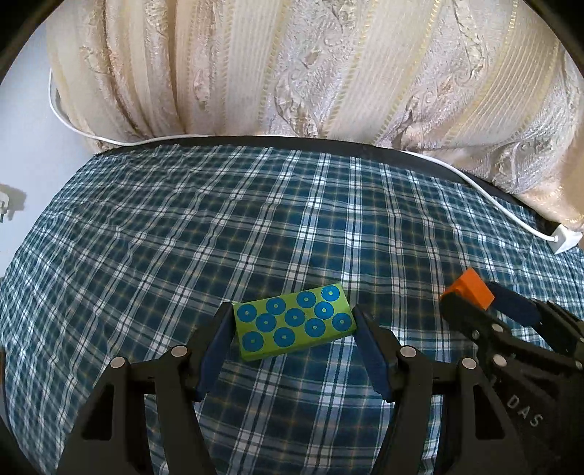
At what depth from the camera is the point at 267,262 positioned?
0.165 m

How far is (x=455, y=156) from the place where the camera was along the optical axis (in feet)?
0.806

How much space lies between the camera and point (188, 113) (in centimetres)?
29.2

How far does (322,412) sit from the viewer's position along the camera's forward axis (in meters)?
0.100

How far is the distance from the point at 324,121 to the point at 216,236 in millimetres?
220

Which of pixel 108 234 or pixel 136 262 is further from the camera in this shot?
pixel 108 234

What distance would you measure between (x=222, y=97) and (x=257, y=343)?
1.036ft

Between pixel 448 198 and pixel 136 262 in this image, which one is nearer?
pixel 136 262

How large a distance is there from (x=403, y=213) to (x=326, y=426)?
18.8cm

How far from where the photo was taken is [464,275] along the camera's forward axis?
12.0cm

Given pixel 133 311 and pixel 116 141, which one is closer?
pixel 133 311

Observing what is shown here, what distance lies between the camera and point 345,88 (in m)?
0.226

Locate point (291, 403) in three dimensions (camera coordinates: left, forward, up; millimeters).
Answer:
(0, 104, -87)

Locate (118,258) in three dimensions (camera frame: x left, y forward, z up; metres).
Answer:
(0.165, 0.165, -0.010)

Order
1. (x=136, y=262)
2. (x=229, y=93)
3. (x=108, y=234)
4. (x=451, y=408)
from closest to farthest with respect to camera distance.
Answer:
(x=451, y=408), (x=136, y=262), (x=108, y=234), (x=229, y=93)

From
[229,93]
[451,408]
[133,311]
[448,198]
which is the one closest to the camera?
[451,408]

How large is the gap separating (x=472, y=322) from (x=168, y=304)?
0.668 ft

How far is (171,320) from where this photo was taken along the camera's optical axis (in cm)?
13.3

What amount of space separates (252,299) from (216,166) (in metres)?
0.183

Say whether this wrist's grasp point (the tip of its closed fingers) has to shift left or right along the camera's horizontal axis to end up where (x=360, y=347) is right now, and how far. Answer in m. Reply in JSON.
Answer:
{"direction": "right", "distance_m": 0.034}

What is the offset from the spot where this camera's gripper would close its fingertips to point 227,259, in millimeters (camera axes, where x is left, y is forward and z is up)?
(49, 36, 26)

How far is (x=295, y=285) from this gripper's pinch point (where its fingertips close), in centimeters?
2.4

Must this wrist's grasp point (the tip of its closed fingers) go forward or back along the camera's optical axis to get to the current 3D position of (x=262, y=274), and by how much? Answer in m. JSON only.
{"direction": "forward", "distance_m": 0.028}

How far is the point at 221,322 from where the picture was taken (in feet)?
0.312

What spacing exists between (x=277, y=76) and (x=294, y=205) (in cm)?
17.7

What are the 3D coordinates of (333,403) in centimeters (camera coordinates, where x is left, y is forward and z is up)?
(-2.3, 10.3, -8.7)

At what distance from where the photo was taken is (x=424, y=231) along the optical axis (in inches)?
7.30
